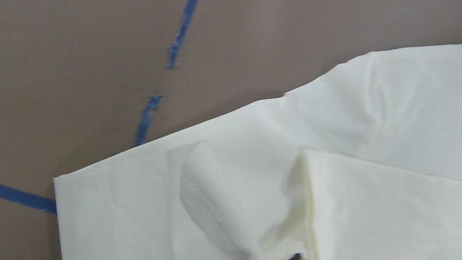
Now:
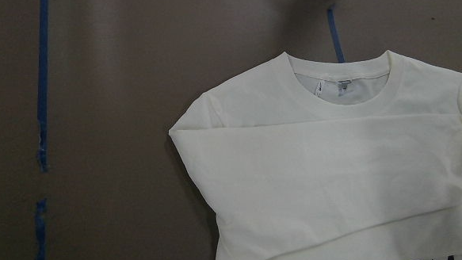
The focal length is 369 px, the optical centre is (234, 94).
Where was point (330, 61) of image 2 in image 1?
out of view
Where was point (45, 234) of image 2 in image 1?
[148, 132]
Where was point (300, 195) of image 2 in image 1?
[456, 221]
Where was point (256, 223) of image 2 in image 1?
[388, 230]
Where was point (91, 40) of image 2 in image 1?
out of view
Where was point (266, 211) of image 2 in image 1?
[405, 220]
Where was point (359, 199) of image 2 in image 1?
out of view
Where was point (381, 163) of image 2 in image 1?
out of view
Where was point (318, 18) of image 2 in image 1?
out of view
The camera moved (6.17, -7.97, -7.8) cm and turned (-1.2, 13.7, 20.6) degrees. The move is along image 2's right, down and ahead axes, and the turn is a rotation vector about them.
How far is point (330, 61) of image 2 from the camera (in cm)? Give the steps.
In image 1: out of view, so can't triangulate
Depth by eye ≈ 53.4 cm
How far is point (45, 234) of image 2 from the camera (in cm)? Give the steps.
In image 1: (148, 132)
Lens distortion: small
Without the rotation = (148, 132) rotated by (1.2, -13.7, -20.6) degrees = (70, 174)
Shift in y = 174 - 234 = -60 px
Pixels from centre = 174 - 94 = 80 px
Depth = (focal length · move down - pixels from centre · move ahead) / shift = (369 · (-7.97) - 80 · (-7.8)) / (-60) = (-2940.93 - (-624)) / (-60) = -2316.93 / (-60) = 38.6 cm
